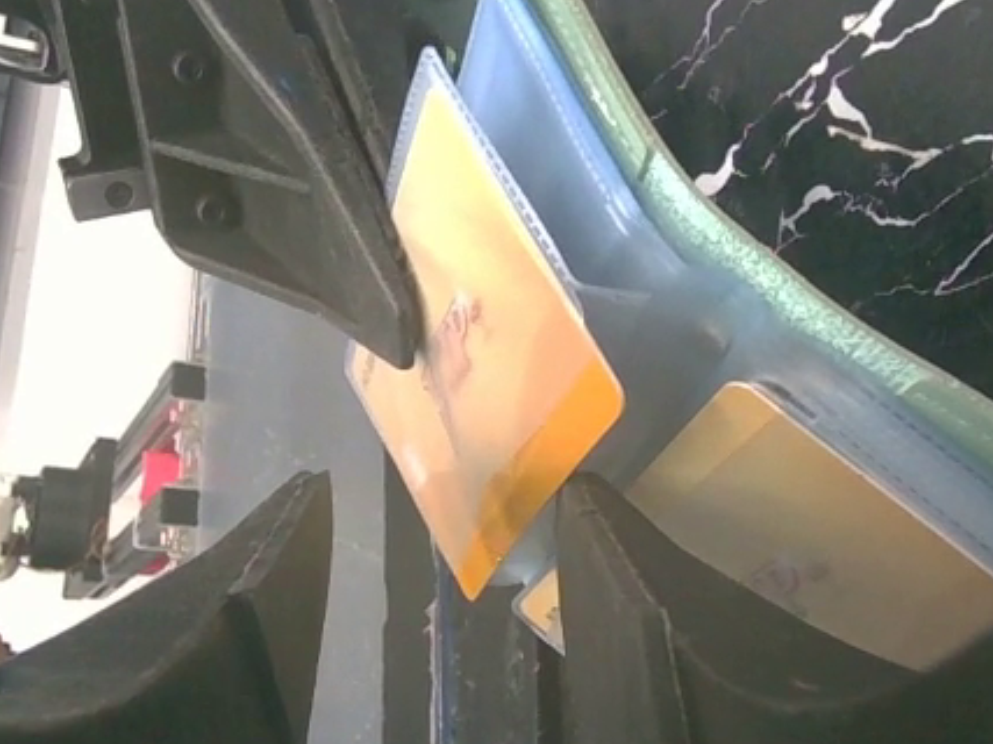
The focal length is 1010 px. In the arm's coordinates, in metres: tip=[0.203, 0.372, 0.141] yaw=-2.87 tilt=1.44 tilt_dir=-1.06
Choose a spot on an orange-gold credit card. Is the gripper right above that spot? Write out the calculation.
Orange-gold credit card: at (491, 417)
Going straight down, the gripper lands at: (490, 489)
Error right in the image: about 0.008 m
Error up in the image: about 0.008 m
Image right, in the arm's axes = (cos(yaw), sin(yaw)) = (cos(-2.87), sin(-2.87)) = (-0.963, -0.268)
Image up, in the arm's axes = (-sin(yaw), cos(yaw)) = (0.268, -0.963)
Move = error right * image right + error up * image up = 0.008 * (-0.963, -0.268) + 0.008 * (0.268, -0.963) = (-0.006, -0.010) m
New position = tip + move = (0.203, 0.372) + (-0.006, -0.010) = (0.197, 0.362) m
Distance to move = sqrt((-0.006)^2 + (-0.010)^2) = 0.012 m
Lined up (within 0.02 m)? 0.012 < 0.02, so yes
